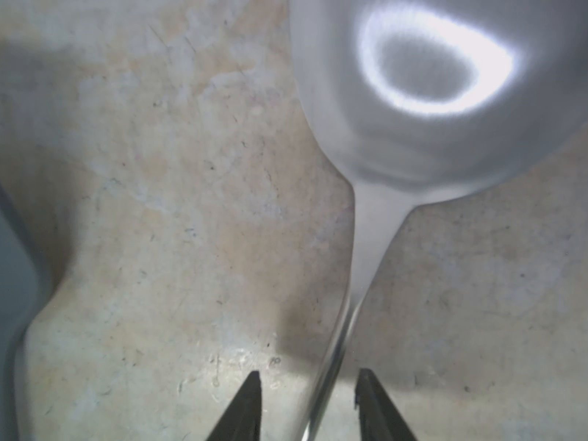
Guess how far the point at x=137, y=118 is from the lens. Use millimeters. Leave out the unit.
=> 114
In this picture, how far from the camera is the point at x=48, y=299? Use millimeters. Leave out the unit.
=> 117
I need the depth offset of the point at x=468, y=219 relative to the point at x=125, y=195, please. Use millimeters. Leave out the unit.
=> -26
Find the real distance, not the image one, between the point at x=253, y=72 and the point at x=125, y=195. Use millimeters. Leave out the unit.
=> 75
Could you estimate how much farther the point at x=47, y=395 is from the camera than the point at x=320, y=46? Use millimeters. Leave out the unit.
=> 39
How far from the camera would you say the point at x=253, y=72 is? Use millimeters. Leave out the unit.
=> 104
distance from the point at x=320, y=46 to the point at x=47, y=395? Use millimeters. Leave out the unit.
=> 201
